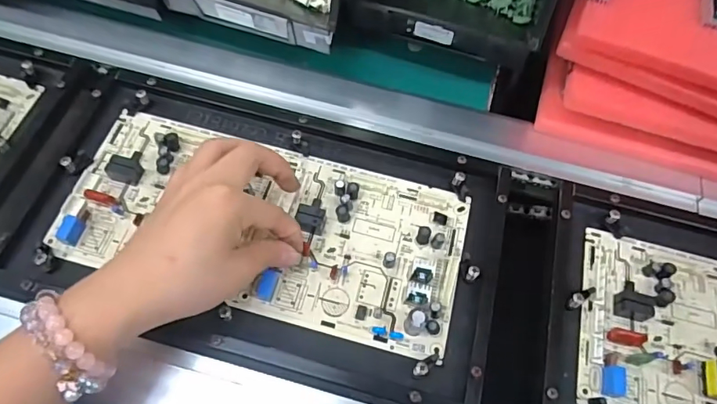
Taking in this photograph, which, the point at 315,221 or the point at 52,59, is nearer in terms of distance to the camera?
the point at 315,221

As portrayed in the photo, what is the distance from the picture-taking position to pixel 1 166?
14.39 inches

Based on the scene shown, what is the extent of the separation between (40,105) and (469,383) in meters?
0.391

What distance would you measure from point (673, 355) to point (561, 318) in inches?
3.14

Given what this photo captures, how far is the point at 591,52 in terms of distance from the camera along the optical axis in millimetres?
338

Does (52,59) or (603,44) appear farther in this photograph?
(52,59)

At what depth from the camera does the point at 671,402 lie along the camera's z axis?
12.45 inches

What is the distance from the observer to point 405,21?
0.376 m

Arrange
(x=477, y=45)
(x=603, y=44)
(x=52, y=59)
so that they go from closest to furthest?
(x=603, y=44), (x=477, y=45), (x=52, y=59)

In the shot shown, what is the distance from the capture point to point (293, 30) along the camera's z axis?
37.5 centimetres

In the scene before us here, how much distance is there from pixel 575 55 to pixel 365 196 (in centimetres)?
18.2

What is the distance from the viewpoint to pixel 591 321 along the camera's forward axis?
0.336 meters

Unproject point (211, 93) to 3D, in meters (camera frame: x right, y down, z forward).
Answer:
(-0.124, -0.091, 0.409)

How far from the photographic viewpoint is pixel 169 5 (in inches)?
15.98

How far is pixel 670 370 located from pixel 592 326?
0.055m

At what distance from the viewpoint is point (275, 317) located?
0.330 m

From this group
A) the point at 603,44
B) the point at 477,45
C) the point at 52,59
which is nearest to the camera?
the point at 603,44

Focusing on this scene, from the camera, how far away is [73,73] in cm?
40.3

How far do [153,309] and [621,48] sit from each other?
337 millimetres

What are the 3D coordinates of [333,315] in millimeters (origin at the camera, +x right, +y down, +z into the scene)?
(-17, 78, 332)

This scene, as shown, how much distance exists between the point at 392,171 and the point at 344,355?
147 millimetres

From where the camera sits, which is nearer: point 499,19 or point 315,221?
point 315,221

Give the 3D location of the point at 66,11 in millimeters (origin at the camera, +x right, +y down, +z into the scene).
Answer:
(-256, -167, 425)
